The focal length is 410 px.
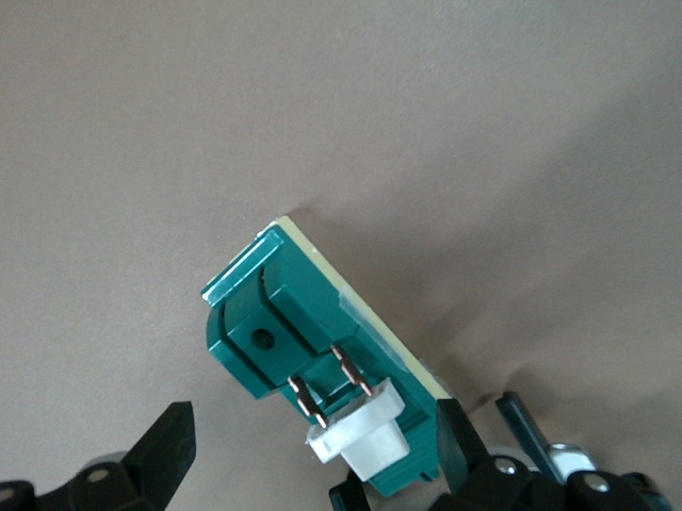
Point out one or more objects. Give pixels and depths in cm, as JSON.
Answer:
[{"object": "switch", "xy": [320, 363], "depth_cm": 15.6}]

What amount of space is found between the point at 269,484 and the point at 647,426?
184mm

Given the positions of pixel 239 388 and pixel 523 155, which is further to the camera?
pixel 239 388

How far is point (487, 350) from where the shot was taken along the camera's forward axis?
0.182 metres

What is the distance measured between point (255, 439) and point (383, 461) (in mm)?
88

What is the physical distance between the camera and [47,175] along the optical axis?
19.1cm

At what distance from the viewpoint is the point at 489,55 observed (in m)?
0.152

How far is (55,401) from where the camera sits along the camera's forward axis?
8.87 inches

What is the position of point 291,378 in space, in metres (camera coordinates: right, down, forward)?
(-0.019, 0.045, 0.153)

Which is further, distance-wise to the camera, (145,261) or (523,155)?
(145,261)

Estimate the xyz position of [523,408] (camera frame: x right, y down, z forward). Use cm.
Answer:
(7.9, 6.7, 18.0)

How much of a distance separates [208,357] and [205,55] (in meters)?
0.137

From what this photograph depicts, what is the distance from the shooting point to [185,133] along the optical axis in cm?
17.6

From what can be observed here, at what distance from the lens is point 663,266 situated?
0.533 ft

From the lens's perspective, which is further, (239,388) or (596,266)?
(239,388)

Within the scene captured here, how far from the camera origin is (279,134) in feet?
0.560

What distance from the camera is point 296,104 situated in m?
0.167

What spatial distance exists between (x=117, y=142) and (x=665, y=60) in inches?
8.59
